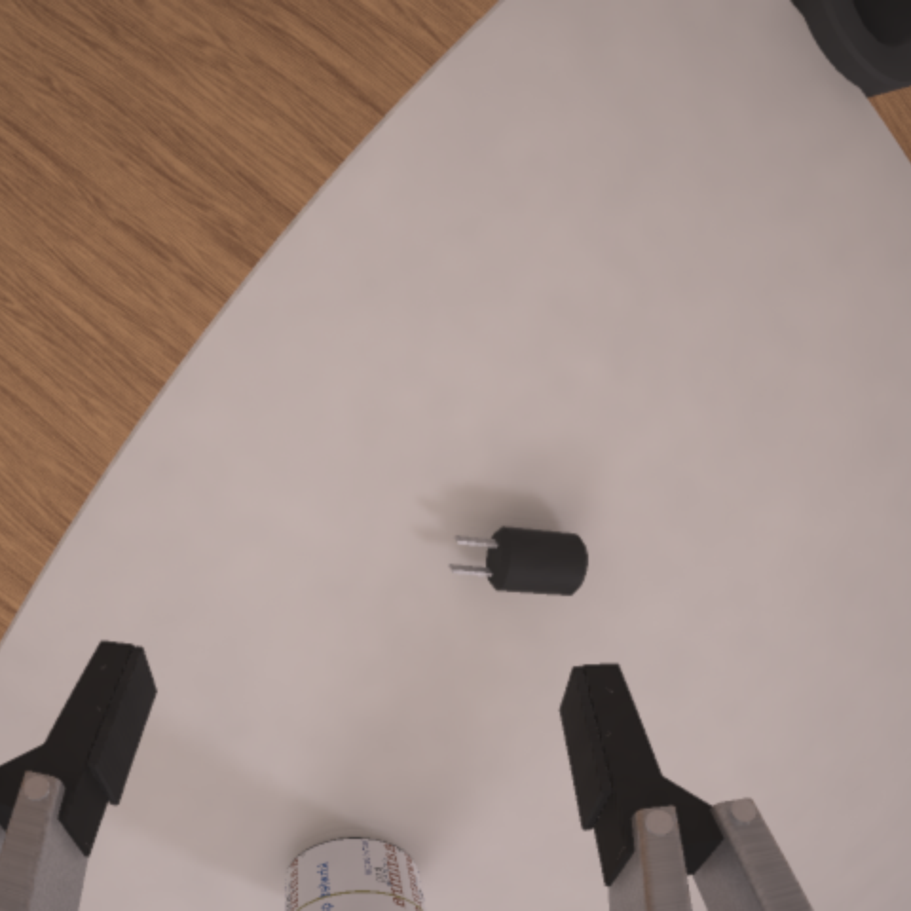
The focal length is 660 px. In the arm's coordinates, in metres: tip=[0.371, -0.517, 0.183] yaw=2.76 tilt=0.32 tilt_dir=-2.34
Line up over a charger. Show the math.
Charger: at (530, 560)
Spot straight below the gripper: (333, 482)
Offset right in the picture ≈ 0.077 m
Offset up in the picture ≈ -0.025 m
Picture right, in the arm's axes = (cos(yaw), sin(yaw)) = (cos(2.76), sin(2.76)) = (-0.928, 0.372)
Picture up, in the arm's axes = (-sin(yaw), cos(yaw)) = (-0.372, -0.928)
Move = offset right × picture right + offset up × picture up = 0.077 × (-0.928, 0.372) + (-0.025) × (-0.372, -0.928) = (-0.062, 0.052) m
Goal = tip + move = (0.371, -0.517) + (-0.062, 0.052) = (0.309, -0.465) m
Length of the move = √((-0.062)² + 0.052²) = 0.081 m
Lined up already (within 0.02 m)? 0.081 ≥ 0.02, so no
